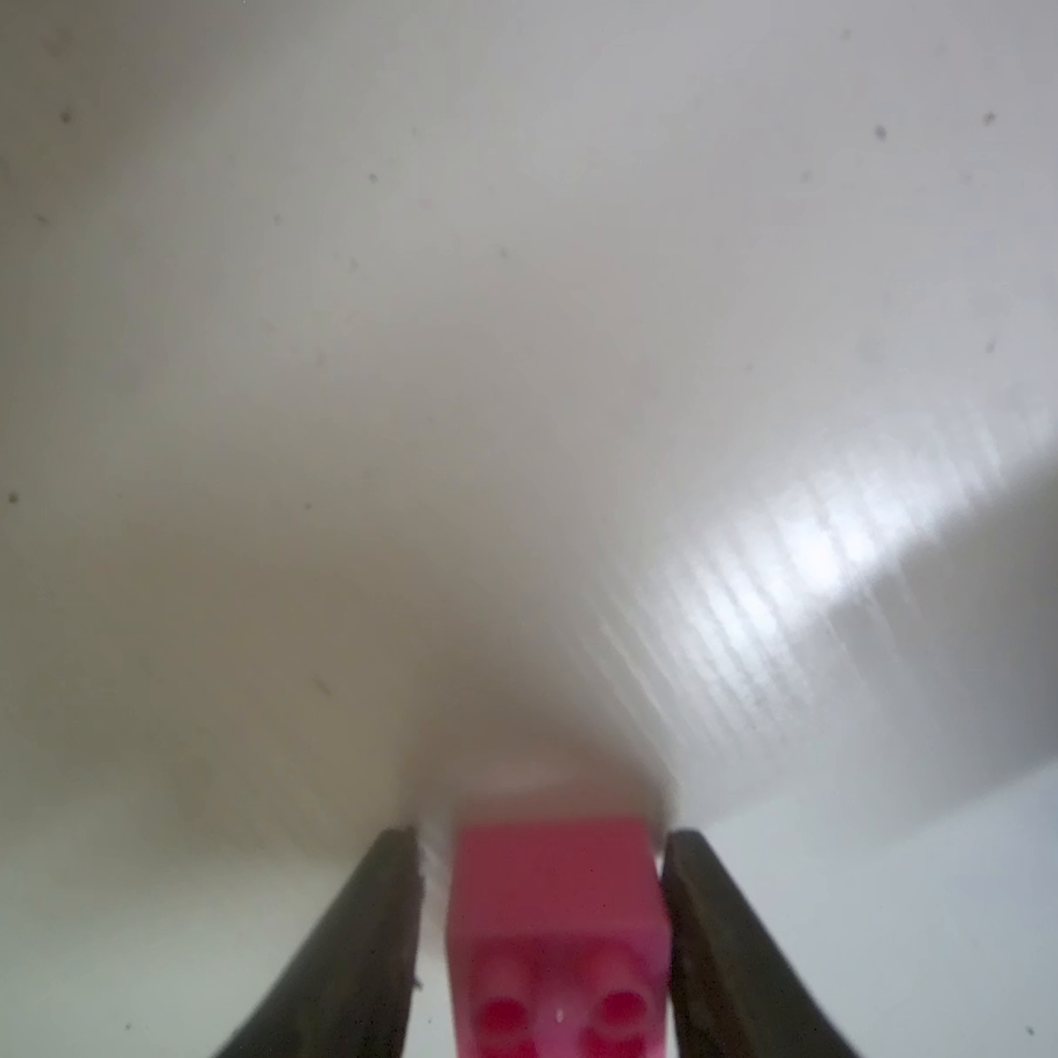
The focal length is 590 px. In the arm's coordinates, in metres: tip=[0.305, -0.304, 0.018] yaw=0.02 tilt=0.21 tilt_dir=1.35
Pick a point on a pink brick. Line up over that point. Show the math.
Pink brick: at (553, 915)
Spot straight below the gripper: (543, 859)
Error right in the picture ~ 0.000 m
Error up in the picture ~ 0.007 m, ignoring height (the point only appears below the landing spot because of the viewpoint)
Picture right, in the arm's axes = (cos(yaw), sin(yaw)) = (cos(0.02), sin(0.02)) = (1.000, 0.020)
Picture up, in the arm's axes = (-sin(yaw), cos(yaw)) = (-0.020, 1.000)
Move = error right * picture right + error up * picture up = 0.000 * (1.000, 0.020) + 0.007 * (-0.020, 1.000) = (0.000, 0.007) m
Target = tip + move = (0.305, -0.304) + (0.000, 0.007) = (0.305, -0.297) m
Distance to move = sqrt(0.000**2 + 0.007**2) = 0.007 m
Lined up already (within 0.02 m)? 0.007 < 0.02, so yes
